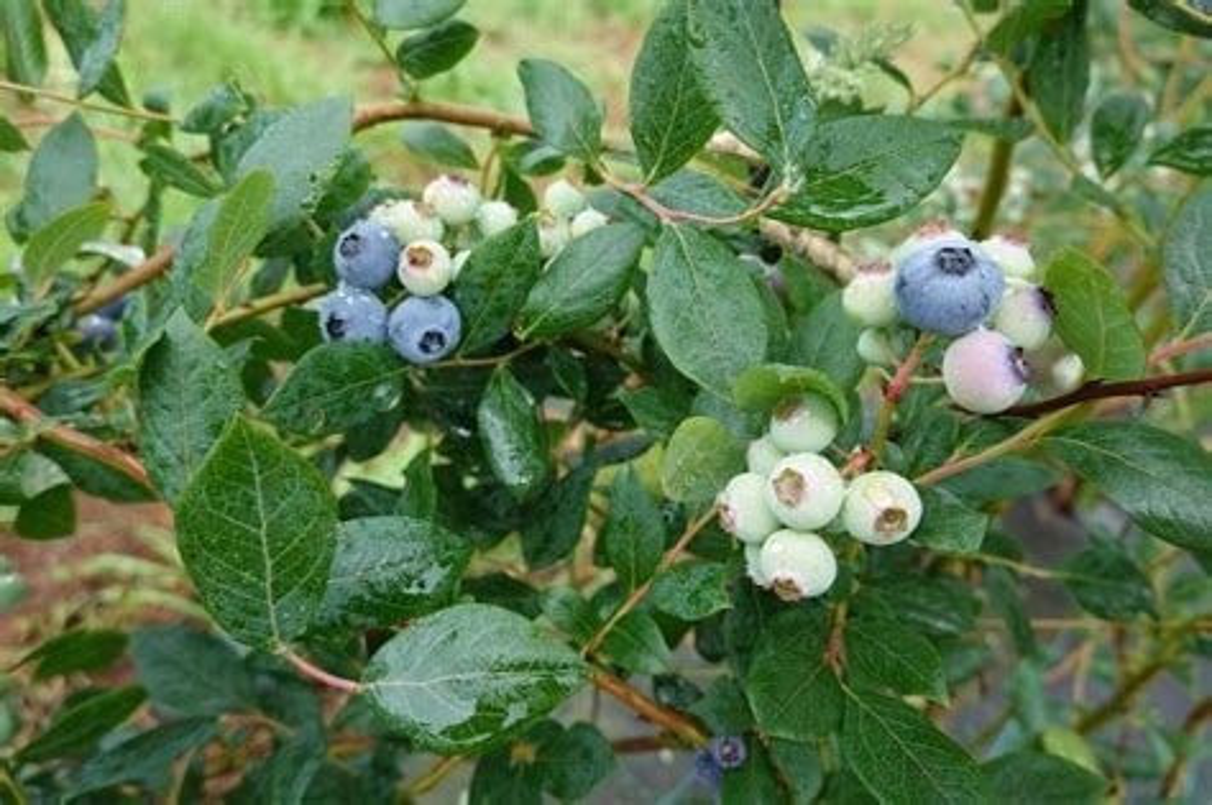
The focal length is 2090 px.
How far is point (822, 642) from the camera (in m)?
0.40
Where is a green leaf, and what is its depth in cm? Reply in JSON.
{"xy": [256, 535], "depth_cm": 32.2}
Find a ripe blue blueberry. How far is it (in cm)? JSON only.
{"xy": [947, 284], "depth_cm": 33.4}
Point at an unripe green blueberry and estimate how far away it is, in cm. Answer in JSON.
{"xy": [799, 566], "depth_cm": 34.3}
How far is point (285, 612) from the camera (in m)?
0.34
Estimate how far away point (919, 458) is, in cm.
38.7
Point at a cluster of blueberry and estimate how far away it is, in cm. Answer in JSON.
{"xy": [430, 261], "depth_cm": 38.7}
